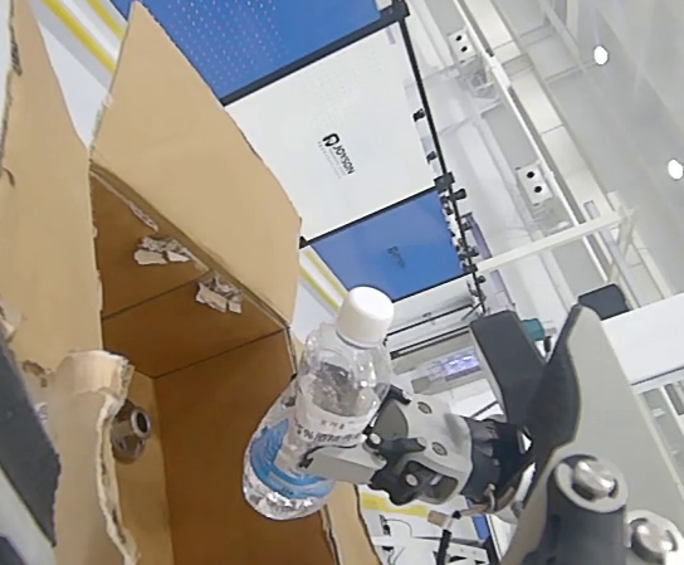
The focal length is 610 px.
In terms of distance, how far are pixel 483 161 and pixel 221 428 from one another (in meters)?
8.446

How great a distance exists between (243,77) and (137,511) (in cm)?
252.4

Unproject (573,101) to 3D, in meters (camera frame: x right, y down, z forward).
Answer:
(3.235, -2.539, 8.783)

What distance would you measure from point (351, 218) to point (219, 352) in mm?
3380

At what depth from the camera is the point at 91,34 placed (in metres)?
2.255

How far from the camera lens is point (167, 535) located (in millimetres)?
531

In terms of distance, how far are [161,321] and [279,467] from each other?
0.194 metres

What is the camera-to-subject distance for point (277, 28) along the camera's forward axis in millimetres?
2541

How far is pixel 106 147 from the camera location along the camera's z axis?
352 millimetres

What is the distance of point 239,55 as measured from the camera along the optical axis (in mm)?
2621

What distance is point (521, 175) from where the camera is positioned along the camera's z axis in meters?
8.449

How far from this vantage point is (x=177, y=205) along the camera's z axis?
0.416m

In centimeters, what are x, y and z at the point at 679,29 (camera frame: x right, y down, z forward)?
(434.8, -326.9, 810.5)

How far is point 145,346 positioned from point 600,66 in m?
9.512

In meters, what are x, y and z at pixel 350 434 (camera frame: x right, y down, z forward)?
(0.005, 0.095, 0.376)

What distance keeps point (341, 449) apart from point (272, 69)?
2.609 m

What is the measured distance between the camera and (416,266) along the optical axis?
4736mm

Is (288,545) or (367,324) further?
(288,545)

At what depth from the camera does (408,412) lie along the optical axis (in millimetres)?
429
